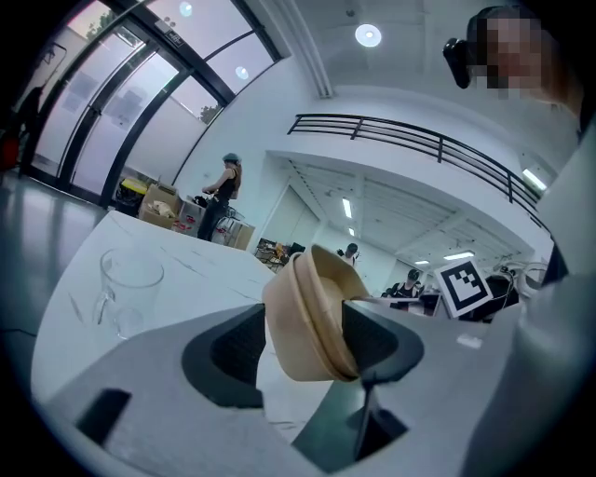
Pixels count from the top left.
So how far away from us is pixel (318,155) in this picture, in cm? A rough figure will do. 225 cm.
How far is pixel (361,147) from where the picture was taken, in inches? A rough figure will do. 76 in.
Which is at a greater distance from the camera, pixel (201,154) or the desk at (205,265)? Pixel (201,154).
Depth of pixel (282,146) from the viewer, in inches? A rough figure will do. 105 in.
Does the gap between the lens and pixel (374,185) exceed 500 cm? No.
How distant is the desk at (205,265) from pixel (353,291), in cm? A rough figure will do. 45 cm.
